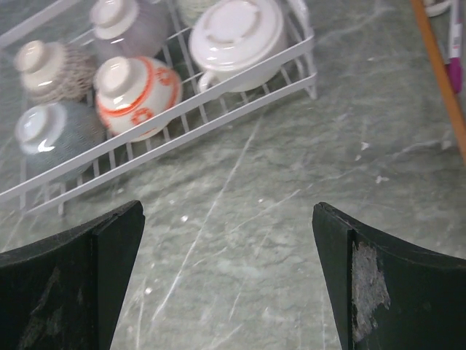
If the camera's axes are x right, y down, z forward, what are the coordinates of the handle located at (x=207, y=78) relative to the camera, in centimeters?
(-3.3, -10.2, 30.9)
